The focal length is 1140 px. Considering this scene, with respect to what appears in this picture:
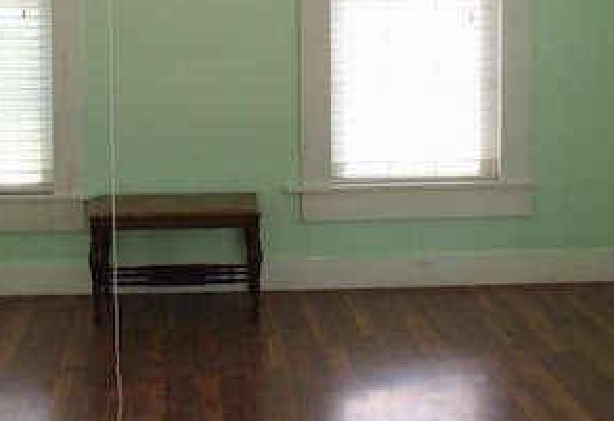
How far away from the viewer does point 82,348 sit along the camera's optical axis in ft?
14.6

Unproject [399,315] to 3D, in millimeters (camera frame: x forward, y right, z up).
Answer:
(4876, 390, -441)

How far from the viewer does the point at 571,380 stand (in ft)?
13.4

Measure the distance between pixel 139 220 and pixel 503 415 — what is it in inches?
69.1

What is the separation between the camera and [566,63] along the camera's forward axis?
17.2 ft

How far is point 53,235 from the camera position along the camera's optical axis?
515 centimetres

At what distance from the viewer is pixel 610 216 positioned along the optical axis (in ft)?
17.6

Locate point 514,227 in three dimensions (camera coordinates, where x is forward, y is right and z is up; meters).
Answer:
(5.34, 0.97, -0.08)

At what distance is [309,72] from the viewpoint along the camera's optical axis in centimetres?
507

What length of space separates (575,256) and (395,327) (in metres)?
1.15

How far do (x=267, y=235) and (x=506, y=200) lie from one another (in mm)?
1118

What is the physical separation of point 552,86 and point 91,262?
2.23 metres

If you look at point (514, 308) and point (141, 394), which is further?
point (514, 308)

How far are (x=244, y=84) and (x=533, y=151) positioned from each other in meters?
1.38

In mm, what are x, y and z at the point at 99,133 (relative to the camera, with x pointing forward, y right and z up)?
(5068, -931, 348)

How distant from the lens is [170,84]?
16.6ft

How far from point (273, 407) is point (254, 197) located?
138 centimetres

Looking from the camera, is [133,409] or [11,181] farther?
[11,181]

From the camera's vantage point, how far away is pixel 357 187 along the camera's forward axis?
5.18m

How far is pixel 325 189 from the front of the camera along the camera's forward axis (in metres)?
5.16

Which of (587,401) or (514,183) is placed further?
(514,183)
